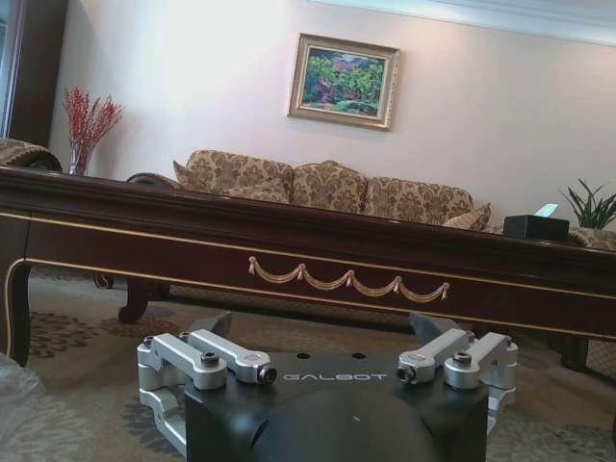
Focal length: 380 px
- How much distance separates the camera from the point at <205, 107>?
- 2.91 m
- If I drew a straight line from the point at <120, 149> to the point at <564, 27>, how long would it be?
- 3.63 m
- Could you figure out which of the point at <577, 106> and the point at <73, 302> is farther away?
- The point at <577, 106>
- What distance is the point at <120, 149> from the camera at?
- 2.89 m
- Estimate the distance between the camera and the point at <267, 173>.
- 2.60 m
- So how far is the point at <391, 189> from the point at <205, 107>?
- 1.55 m
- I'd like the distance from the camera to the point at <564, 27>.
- 2.98 m
